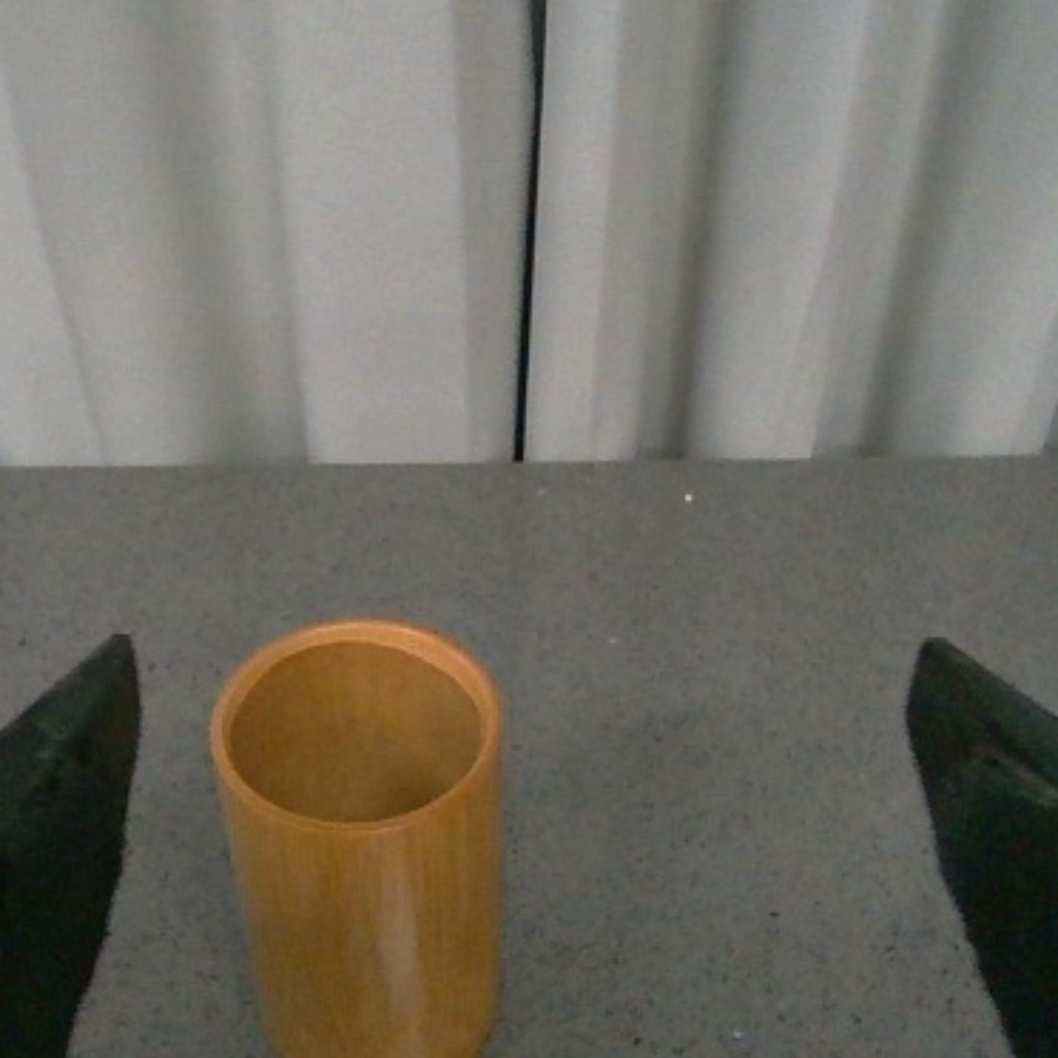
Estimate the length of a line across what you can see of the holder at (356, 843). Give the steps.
True size ≈ 7.3 cm
Edge pixels: (231, 851), (501, 851)
Size in pixels = 501 − 231 = 270 px
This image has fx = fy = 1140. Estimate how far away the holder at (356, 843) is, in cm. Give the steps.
Depth = focal length × true size / size in pixels = 1140 × 7.3 / 270 = 30.8 cm
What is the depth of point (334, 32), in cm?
54.1
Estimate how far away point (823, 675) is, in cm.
50.1
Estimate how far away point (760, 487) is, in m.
0.64
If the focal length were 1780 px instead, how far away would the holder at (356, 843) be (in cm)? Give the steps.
Depth = focal length × true size / size in pixels = 1780 × 7.3 / 270 = 48.1 cm
